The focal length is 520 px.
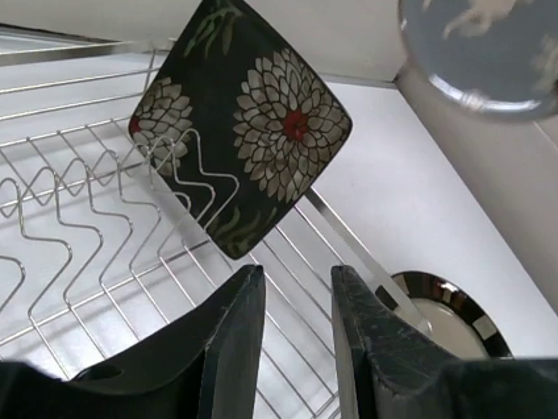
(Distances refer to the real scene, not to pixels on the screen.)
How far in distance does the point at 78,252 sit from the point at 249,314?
0.388 meters

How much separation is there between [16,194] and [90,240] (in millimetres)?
76

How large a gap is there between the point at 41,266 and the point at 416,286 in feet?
1.374

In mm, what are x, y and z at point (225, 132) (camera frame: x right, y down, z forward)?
(-49, -72, 489)

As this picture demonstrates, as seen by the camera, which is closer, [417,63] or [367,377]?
[367,377]

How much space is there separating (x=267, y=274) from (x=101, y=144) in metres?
0.222

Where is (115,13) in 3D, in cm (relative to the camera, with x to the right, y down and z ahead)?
(-20.1, -24.1, 65.0)

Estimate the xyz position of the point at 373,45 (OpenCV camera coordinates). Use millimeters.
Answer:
(169, -293, 914)

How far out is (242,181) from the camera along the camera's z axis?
1.591ft

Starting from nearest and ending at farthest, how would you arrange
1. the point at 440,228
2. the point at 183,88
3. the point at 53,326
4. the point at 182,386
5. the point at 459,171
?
the point at 182,386
the point at 53,326
the point at 183,88
the point at 440,228
the point at 459,171

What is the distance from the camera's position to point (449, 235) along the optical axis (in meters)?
0.765

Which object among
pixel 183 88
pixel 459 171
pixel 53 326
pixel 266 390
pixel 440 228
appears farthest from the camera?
pixel 459 171

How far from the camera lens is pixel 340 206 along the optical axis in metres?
0.680

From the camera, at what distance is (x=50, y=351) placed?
1.311 ft

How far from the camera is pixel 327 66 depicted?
903 mm

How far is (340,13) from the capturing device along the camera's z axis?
0.816m

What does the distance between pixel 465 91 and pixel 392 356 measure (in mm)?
439

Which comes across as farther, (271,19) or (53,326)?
(271,19)

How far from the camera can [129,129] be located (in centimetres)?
54.4

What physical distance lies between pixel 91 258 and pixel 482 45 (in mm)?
402

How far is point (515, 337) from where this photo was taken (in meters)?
0.685

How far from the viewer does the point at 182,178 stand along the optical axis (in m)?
0.522

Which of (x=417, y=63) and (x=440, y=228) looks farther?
(x=440, y=228)
